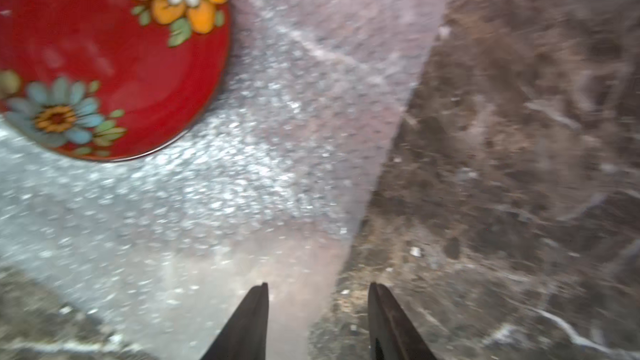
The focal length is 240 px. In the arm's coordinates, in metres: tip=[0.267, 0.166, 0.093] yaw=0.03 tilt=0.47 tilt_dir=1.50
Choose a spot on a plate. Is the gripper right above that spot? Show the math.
Plate: at (89, 46)
Where the gripper would land: (310, 236)
Gap right in the image ≈ -0.147 m
Gap up in the image ≈ 0.120 m
Image right, in the arm's axes = (cos(yaw), sin(yaw)) = (cos(0.03), sin(0.03)) = (1.000, 0.030)
Image up, in the arm's axes = (-sin(yaw), cos(yaw)) = (-0.030, 1.000)
Move = gap right × image right + gap up × image up = -0.147 × (1.000, 0.030) + 0.120 × (-0.030, 1.000) = (-0.151, 0.116) m
Goal = tip + move = (0.267, 0.166) + (-0.151, 0.116) = (0.116, 0.282) m
Distance to move = √((-0.151)² + 0.116²) = 0.190 m
Lined up (within 0.02 m)? 0.190 ≥ 0.02, so no
